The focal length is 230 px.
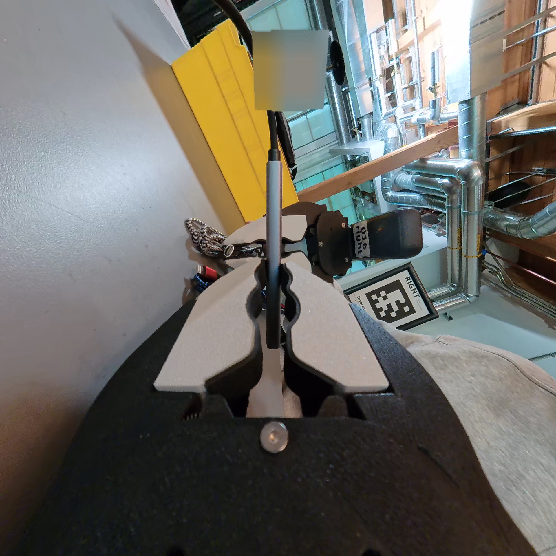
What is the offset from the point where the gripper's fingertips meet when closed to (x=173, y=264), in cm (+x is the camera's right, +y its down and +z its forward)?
(-6.6, 0.0, 0.7)

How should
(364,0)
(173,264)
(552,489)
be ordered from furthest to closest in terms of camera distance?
(364,0) → (552,489) → (173,264)

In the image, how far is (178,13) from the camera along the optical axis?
2.16 m

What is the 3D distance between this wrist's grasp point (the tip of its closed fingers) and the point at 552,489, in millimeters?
329

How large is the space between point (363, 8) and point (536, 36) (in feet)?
8.15

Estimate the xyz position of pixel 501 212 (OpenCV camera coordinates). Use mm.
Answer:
(2290, -674, 2385)

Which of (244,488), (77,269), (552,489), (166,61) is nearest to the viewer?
(244,488)

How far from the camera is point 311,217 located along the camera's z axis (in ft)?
0.82

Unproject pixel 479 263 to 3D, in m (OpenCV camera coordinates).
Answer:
(2.268, -0.162, 2.630)

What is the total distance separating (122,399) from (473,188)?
3017 millimetres

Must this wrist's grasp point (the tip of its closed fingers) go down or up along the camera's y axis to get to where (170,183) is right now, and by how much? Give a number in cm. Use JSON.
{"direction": "up", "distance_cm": 6.8}

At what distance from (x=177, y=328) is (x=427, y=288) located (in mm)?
3972

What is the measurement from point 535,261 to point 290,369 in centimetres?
418.5

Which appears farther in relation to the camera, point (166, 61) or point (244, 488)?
point (166, 61)

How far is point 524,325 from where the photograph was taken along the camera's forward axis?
257.2 centimetres

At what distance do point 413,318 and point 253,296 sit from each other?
40.78 inches

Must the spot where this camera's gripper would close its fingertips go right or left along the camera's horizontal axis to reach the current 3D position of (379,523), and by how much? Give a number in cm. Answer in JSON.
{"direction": "right", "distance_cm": 1.9}

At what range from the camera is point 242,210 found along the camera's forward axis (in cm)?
41.3

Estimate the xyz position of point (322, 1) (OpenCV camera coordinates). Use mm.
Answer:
(881, -5440, 4595)

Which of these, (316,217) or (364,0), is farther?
(364,0)

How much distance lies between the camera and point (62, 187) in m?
0.10

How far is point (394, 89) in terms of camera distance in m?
3.77

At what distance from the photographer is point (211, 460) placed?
0.05 metres

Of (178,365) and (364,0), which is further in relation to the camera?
(364,0)

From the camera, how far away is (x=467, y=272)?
2746 millimetres

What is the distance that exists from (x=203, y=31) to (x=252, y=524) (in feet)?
5.46

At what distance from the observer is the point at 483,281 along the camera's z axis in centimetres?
324.5
